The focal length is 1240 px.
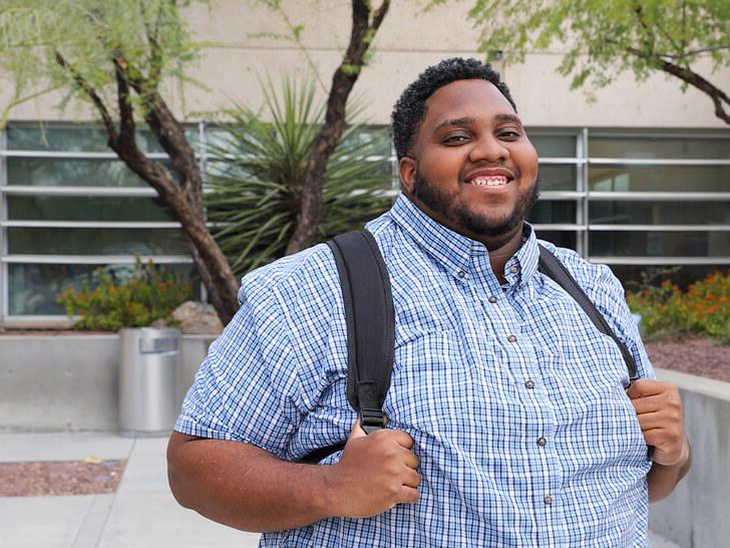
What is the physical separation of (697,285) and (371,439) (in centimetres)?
1170

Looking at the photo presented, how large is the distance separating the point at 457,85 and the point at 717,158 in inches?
503

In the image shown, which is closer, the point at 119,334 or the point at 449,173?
the point at 449,173

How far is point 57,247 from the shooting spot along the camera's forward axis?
13.4m

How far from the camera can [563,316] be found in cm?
180

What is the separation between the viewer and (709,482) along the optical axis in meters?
5.33

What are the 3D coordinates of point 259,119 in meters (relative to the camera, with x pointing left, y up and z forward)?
(1.00, 1.46, 11.92)

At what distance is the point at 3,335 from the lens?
10.6 m

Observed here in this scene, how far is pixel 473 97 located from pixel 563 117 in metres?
12.0

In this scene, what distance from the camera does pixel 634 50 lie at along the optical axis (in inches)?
287

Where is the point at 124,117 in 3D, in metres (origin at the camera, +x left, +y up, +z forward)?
(1.46, 0.95, 7.75)

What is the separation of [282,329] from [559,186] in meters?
12.4

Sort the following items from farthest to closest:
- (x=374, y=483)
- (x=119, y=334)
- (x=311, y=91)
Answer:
(x=311, y=91)
(x=119, y=334)
(x=374, y=483)

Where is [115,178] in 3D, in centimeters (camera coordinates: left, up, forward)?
(261, 101, 1335)

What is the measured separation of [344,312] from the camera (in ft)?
5.39

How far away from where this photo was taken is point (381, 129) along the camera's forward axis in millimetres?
13004

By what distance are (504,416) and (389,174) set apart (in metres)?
10.1

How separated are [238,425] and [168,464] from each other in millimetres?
165

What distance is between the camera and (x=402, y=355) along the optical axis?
5.36 ft

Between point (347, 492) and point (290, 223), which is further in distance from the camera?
point (290, 223)

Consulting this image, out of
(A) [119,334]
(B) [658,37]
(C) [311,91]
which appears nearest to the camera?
(B) [658,37]

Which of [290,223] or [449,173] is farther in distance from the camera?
[290,223]

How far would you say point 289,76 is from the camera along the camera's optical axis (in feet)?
42.2
